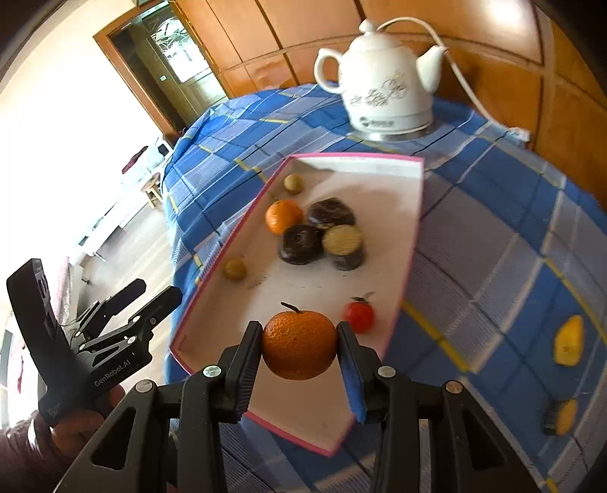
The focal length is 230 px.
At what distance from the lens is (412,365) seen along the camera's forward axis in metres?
0.153

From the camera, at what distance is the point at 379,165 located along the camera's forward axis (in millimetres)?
256

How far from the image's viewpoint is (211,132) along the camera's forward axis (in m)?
0.663

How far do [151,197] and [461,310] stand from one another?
2290mm

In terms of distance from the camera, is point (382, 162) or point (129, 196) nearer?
point (382, 162)

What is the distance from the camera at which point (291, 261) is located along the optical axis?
0.223m

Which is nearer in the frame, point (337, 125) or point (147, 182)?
point (337, 125)

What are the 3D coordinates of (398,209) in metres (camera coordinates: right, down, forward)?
(0.107, -0.059, 0.228)

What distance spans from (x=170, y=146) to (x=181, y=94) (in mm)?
2353

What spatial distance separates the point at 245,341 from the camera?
0.097m

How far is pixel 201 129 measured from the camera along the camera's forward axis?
70.0cm

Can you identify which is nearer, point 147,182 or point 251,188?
point 251,188

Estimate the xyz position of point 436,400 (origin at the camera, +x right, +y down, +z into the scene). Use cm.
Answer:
(4.9, 4.8, 6.2)

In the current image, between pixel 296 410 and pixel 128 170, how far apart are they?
2399mm

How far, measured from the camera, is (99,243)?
1.887 metres

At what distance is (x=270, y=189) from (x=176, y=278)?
0.185 metres

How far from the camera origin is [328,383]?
0.166 m

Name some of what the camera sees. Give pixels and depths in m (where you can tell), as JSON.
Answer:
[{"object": "orange tangerine", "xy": [300, 344], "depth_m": 0.102}, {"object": "pink-rimmed tray", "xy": [409, 241]}]
